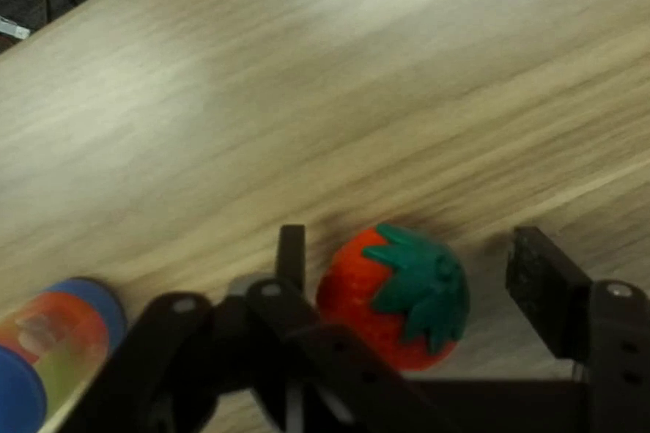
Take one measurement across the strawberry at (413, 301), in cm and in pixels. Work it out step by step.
Actual span ≈ 4.4 cm
Endpoints: (340, 248), (461, 337)
Span in the image = √((461 - 340)² + (337 - 248)²) = 150 px
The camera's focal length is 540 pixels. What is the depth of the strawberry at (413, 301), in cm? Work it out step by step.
Depth = focal length × actual span / span in the image = 540 × 4.4 / 150 = 15.8 cm
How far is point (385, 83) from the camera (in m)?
0.172
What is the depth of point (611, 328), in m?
0.100
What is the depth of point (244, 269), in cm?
18.8
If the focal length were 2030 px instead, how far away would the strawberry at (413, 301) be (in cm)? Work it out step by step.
Depth = focal length × actual span / span in the image = 2030 × 4.4 / 150 = 59.5 cm
